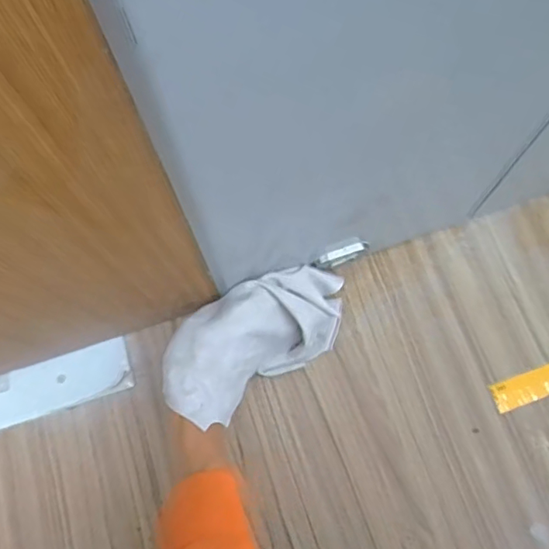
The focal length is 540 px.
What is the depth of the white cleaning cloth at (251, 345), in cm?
54.9
